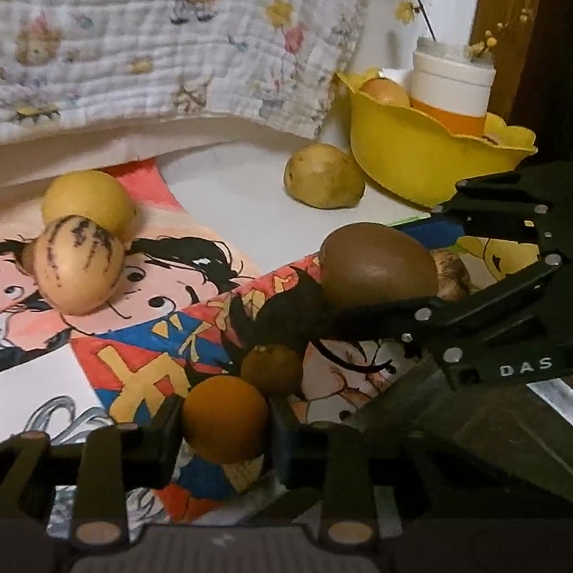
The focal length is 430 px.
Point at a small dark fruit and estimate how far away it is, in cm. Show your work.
Position in the image: (270, 367)
Opposite edges: (240, 371), (302, 371)
Span in the image = 302 - 240 = 62 px
Real span ~ 3.1 cm
Depth = focal length * real span / span in the image = 430 * 3.1 / 62 = 21.5 cm
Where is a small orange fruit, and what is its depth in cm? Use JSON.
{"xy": [225, 420], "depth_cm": 13.9}
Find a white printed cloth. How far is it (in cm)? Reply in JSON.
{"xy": [81, 36], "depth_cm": 22.6}
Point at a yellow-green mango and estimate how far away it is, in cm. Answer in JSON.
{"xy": [323, 174], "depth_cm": 33.2}
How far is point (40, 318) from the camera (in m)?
0.236
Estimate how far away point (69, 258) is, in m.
0.212
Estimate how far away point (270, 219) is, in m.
0.340
